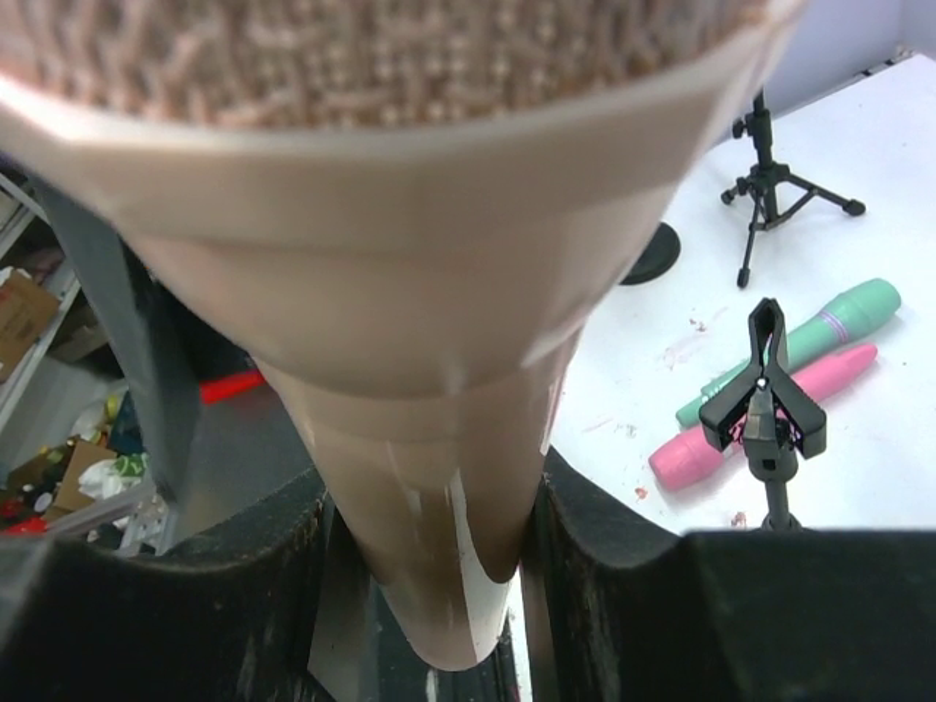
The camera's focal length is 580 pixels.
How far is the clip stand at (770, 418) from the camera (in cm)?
25.6
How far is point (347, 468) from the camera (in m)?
0.08
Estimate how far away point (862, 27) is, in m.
0.80
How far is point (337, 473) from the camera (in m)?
0.08
